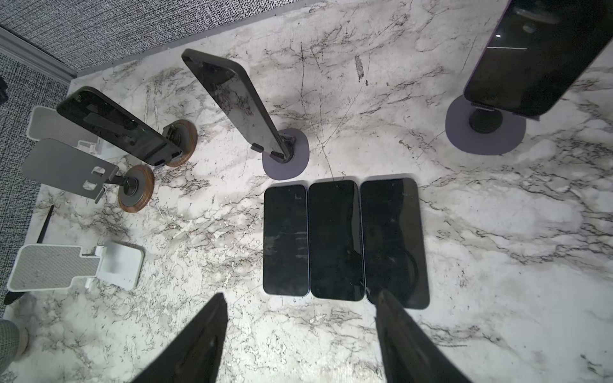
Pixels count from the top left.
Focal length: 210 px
How far from the camera would you say the point at (368, 246) is? Use a full sentence. Looking through the camera, the point at (368, 246) is about 27.4 cm away.
If you stretched a string from the point at (55, 74) straight to the point at (368, 246), how long would it be? Use a full sentence. The 3D distance between the point at (55, 74) and the point at (368, 246) comes to 97.6 cm.
Tell me: the point at (55, 74) or the point at (202, 366), which is nearer the camera? Use a full sentence. Of the point at (55, 74) and the point at (202, 366), the camera is closer to the point at (202, 366).
What margin of depth does the point at (150, 19) have over the point at (497, 371)? Use a full sentence. The point at (150, 19) is farther from the camera than the point at (497, 371) by 28.4 cm.
